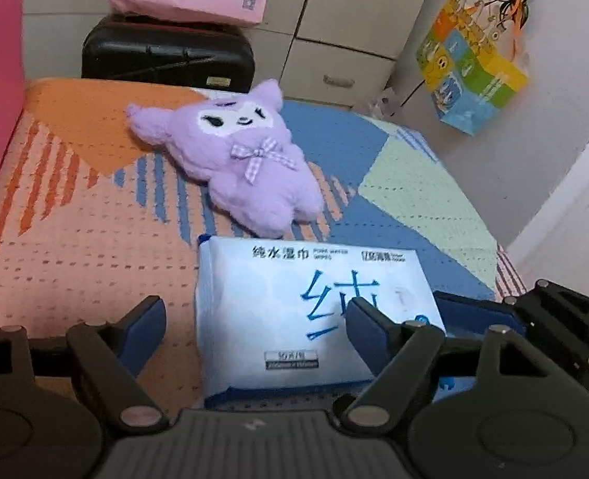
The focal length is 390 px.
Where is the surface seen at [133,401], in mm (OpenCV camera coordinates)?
(-29, 30, 63)

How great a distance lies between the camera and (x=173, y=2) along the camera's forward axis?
61.3cm

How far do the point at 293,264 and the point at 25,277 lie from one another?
0.12m

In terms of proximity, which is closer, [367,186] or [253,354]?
[253,354]

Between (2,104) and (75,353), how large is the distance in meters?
0.17

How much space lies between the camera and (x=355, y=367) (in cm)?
15.3

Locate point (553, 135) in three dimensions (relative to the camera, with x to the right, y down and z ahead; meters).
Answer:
(0.496, -0.183, 0.596)

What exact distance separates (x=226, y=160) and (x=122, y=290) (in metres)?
0.09

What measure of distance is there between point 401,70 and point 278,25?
0.41m

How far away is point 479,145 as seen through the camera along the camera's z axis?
0.78 meters

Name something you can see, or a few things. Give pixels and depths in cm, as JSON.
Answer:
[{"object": "black suitcase", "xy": [165, 53], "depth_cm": 63.7}, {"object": "colourful gift bag", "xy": [472, 69], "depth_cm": 65.6}, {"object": "purple plush toy", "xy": [243, 152], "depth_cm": 20.1}]

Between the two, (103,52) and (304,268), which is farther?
(103,52)

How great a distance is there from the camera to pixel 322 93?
3.527 ft

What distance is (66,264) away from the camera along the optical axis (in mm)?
155

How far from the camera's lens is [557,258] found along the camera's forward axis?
2.529 ft

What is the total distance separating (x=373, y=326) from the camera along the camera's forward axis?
126 millimetres

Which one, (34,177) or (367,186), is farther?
(367,186)

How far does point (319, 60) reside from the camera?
984 millimetres
